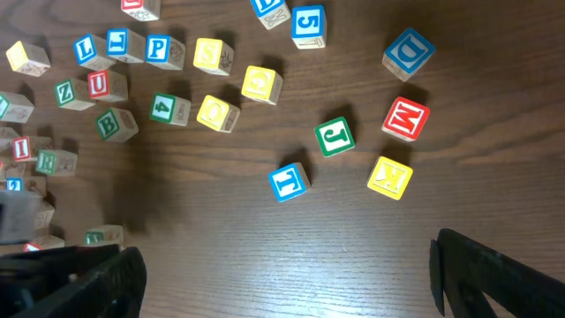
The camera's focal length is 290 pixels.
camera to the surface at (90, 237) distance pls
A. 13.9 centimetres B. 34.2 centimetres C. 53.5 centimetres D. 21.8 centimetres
B.
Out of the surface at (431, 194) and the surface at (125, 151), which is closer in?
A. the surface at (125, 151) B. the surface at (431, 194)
B.
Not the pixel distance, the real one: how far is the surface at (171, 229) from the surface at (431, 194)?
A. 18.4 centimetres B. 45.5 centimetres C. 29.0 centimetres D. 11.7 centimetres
C.
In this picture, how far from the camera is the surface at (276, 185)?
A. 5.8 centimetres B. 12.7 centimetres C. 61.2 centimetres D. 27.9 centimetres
D.
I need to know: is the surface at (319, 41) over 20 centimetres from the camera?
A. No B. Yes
B.
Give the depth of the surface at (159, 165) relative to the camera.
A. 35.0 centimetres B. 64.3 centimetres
A.
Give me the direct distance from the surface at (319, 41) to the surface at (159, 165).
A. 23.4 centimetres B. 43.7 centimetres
A.
